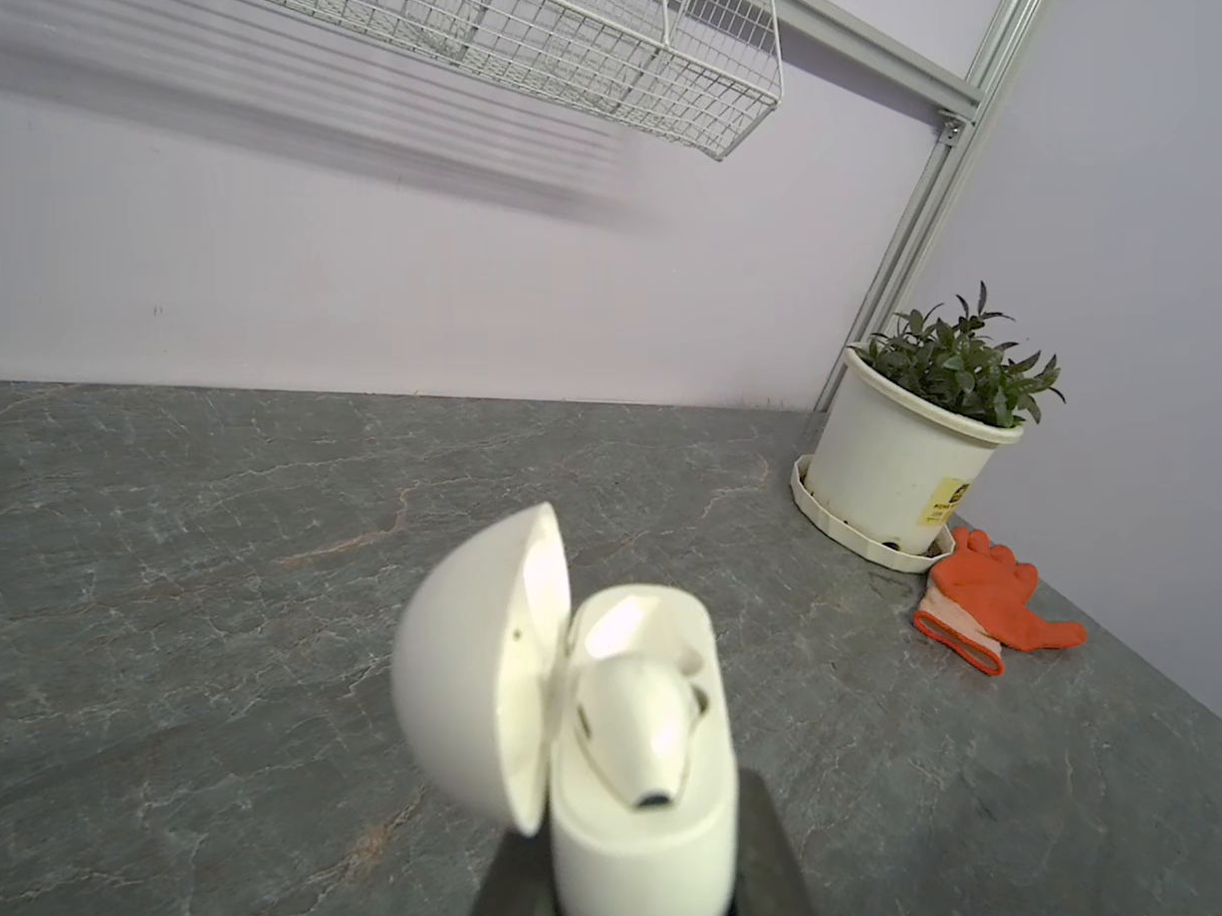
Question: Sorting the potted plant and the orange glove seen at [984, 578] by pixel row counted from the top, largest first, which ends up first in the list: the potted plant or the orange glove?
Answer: the orange glove

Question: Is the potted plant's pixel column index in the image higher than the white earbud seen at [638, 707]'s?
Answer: yes

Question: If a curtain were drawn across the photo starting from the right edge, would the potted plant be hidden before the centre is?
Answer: yes

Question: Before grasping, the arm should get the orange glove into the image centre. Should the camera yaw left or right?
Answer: right

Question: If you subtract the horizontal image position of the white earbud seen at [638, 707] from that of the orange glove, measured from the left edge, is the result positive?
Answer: yes

